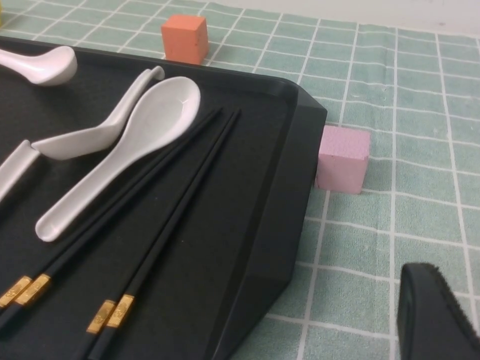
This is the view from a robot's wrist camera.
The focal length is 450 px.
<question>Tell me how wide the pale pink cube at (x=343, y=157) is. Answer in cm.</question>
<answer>around 3.5 cm</answer>
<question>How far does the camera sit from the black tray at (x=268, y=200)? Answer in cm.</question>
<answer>around 29.4 cm</answer>
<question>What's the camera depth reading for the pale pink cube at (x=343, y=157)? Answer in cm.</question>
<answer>around 32.4 cm</answer>
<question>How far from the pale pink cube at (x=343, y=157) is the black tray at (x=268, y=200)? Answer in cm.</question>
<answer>around 6.7 cm</answer>
